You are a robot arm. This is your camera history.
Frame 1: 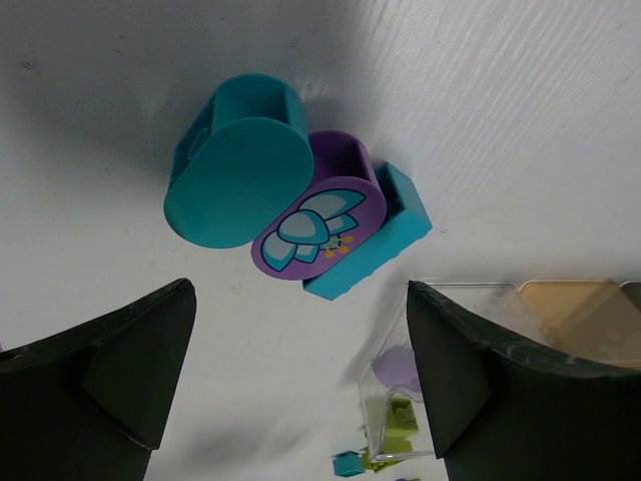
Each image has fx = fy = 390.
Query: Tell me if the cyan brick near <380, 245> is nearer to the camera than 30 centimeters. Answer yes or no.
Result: Yes
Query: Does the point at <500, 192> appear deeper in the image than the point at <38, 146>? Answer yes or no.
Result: Yes
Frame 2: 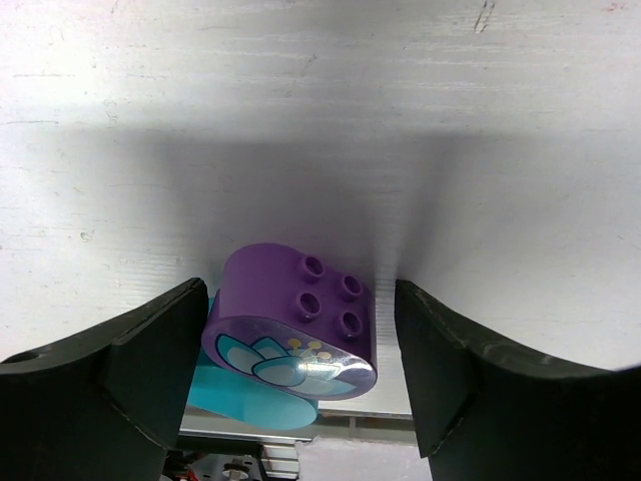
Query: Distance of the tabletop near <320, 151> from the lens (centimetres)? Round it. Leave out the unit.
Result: 11
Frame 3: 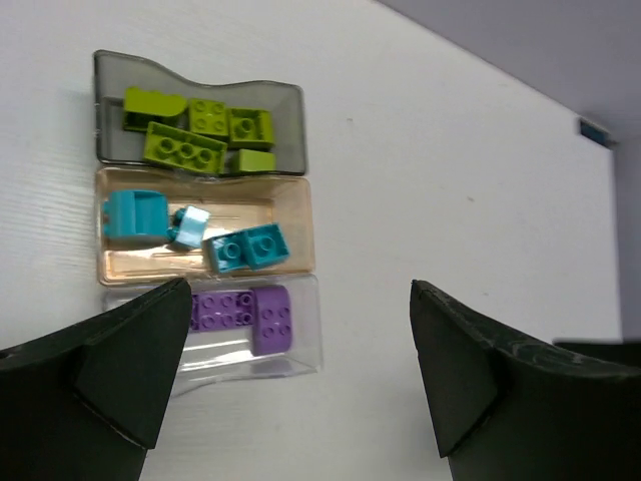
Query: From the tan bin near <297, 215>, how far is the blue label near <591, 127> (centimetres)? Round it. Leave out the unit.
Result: 66
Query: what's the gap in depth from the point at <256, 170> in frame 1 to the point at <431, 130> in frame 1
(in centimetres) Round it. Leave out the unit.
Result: 4
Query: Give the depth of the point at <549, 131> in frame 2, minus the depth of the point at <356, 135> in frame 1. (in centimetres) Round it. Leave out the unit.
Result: -6
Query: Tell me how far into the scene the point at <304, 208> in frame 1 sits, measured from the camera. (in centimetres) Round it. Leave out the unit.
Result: 15
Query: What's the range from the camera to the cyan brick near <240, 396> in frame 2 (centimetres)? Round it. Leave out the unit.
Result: 15
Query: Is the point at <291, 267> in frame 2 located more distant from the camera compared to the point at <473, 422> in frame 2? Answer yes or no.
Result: Yes
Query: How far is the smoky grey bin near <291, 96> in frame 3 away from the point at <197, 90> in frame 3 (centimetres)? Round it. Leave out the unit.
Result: 8
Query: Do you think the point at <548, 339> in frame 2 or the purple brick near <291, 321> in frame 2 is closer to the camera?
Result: purple brick near <291, 321> in frame 2
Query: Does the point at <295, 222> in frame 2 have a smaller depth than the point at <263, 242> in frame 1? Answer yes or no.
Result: Yes
